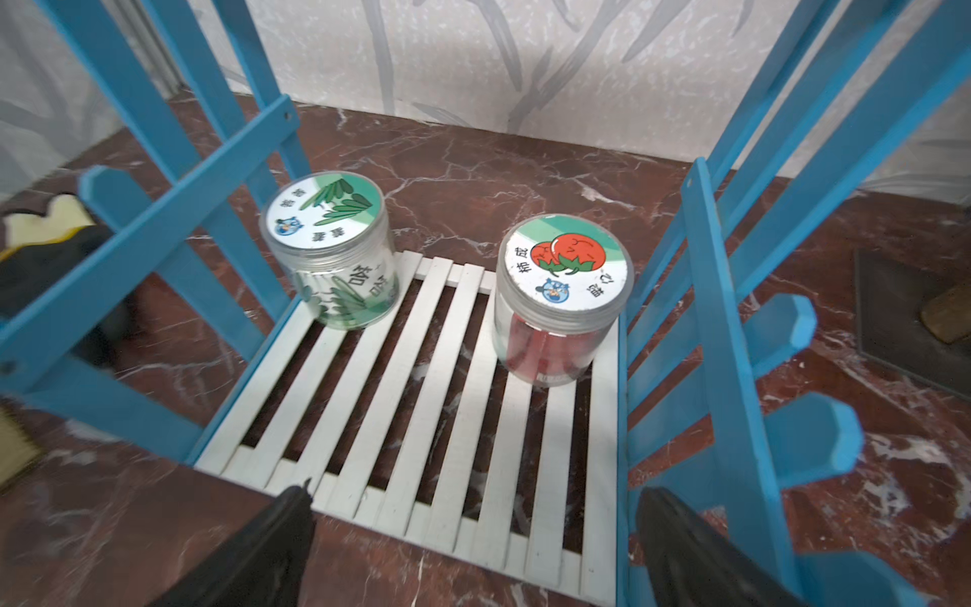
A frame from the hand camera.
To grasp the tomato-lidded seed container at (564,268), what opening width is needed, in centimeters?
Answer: 7.3
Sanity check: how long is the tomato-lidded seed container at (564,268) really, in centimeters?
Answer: 11.3
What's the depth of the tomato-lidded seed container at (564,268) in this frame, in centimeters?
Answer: 20.9
